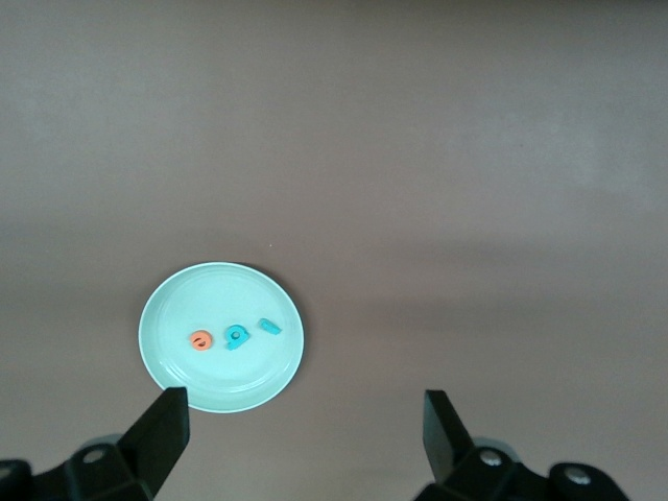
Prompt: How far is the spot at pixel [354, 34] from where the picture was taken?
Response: 456 millimeters

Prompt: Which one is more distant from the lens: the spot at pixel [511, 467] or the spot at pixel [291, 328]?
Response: the spot at pixel [291, 328]

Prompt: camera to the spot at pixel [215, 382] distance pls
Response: 524 millimeters

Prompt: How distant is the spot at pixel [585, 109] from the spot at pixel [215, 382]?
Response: 578 millimeters

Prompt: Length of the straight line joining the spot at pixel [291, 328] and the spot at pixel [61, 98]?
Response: 375 millimeters

